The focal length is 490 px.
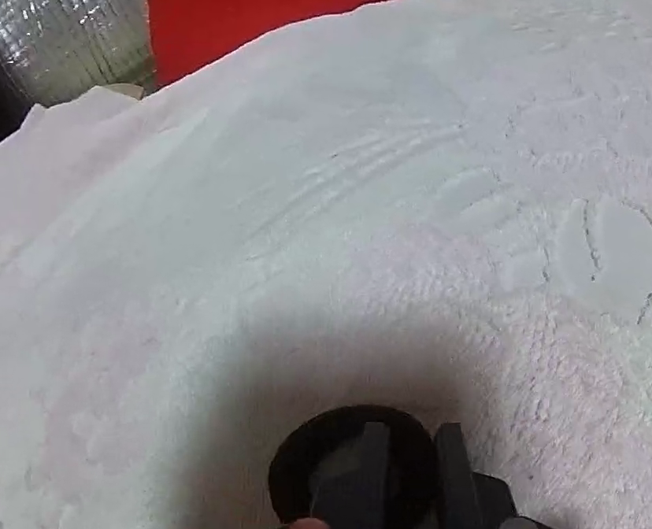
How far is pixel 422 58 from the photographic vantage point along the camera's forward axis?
1.018 ft

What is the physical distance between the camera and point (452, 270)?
16.7cm

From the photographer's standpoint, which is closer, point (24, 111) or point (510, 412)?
point (510, 412)

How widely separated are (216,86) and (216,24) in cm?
20.6

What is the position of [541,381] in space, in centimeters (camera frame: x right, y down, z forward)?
(6.1, 3.3, 12.6)

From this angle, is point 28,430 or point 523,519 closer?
point 523,519

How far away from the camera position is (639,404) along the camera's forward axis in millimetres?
109

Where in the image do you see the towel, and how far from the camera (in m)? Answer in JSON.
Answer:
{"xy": [635, 229], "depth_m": 0.148}

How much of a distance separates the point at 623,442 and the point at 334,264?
0.125 metres

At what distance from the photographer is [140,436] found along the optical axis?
0.577 feet

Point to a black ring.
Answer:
[312, 465]

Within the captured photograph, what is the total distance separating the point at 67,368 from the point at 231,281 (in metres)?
0.110

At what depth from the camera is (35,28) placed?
29.09 inches

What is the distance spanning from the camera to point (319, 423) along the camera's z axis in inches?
5.05

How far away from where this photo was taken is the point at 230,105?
0.391m

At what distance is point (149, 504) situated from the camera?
0.500ft

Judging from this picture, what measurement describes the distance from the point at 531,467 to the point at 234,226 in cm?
18.2

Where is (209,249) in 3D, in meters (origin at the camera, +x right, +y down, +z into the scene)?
(-0.059, -0.008, 0.239)

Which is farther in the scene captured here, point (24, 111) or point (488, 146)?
point (24, 111)
